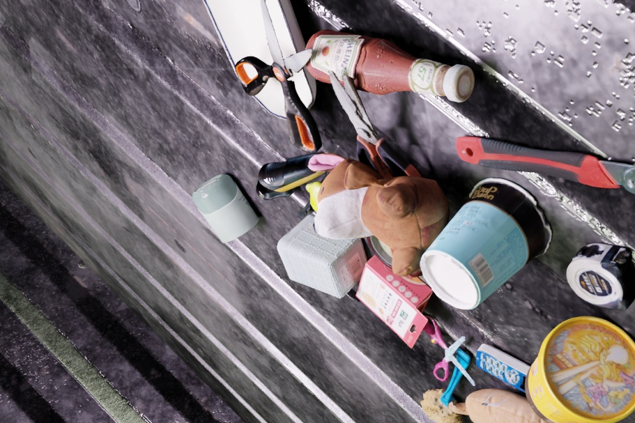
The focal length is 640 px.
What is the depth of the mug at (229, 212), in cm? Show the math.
Edges: (207, 180), (242, 235)
Real span ≈ 12.1 cm
Apparent span = sqrt((242 - 207)^2 + (235 - 180)^2) = 65 px
Distance from the camera = focal length * real span / apparent span = 640 * 12.1 / 65 = 119.1 cm
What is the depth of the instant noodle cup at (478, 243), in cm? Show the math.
Edges: (426, 284), (534, 198)
Real span ≈ 15.1 cm
Apparent span = sqrt((534 - 426)^2 + (284 - 198)^2) = 138 px
Distance from the camera = focal length * real span / apparent span = 640 * 15.1 / 138 = 70.0 cm
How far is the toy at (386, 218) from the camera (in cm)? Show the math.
Edges: (323, 180), (436, 237)
Real span ≈ 15.1 cm
Apparent span = sqrt((436 - 323)^2 + (237 - 180)^2) = 127 px
Distance from the camera = focal length * real span / apparent span = 640 * 15.1 / 127 = 76.1 cm
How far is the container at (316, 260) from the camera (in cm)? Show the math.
Edges: (280, 239), (359, 280)
Real span ≈ 14.2 cm
Apparent span = sqrt((359 - 280)^2 + (280 - 239)^2) = 89 px
Distance from the camera = focal length * real span / apparent span = 640 * 14.2 / 89 = 102.1 cm
